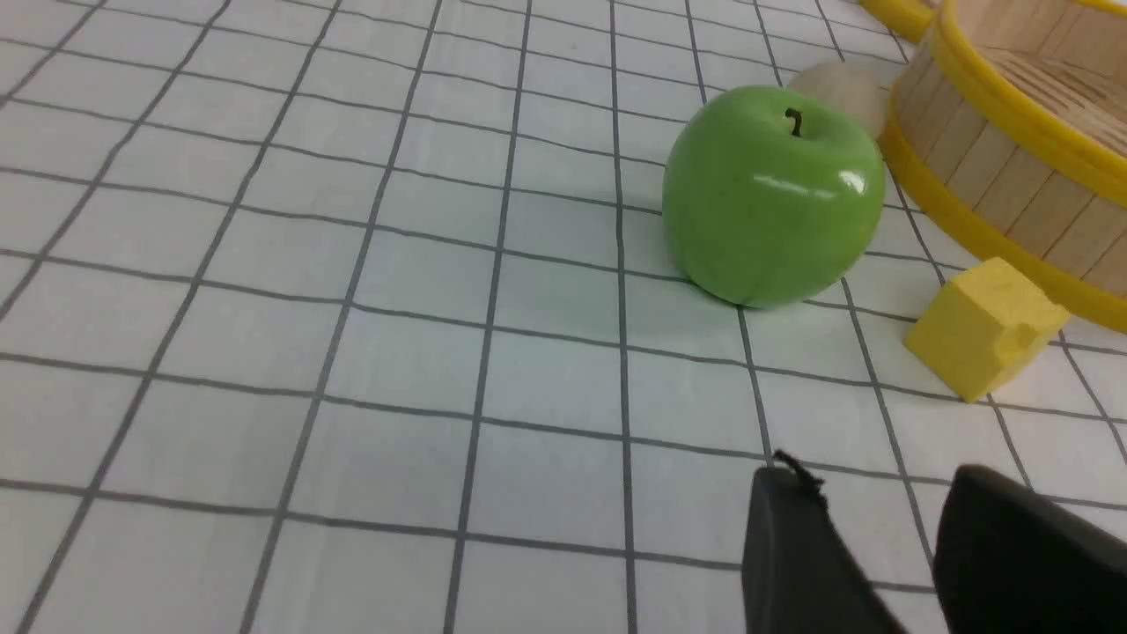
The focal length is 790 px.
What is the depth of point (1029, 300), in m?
0.289
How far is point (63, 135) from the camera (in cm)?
29.2
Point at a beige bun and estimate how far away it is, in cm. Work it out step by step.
Position in the image: (840, 89)
Edge pixels: (811, 66), (886, 111)
Span in the image = √((886 − 811)² + (111 − 66)²) = 87 px
Physical span ≈ 4.6 cm
Distance from the camera = focal length × physical span ÷ span in the image = 790 × 4.6 ÷ 87 = 41.8 cm
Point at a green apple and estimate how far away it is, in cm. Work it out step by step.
Position in the image: (774, 193)
Edge pixels: (670, 153), (867, 246)
Span in the image = √((867 − 670)² + (246 − 153)²) = 218 px
Physical span ≈ 7.7 cm
Distance from the camera = focal length × physical span ÷ span in the image = 790 × 7.7 ÷ 218 = 27.9 cm
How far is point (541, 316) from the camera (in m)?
0.280
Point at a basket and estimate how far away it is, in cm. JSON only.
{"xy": [995, 185], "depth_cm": 34.8}
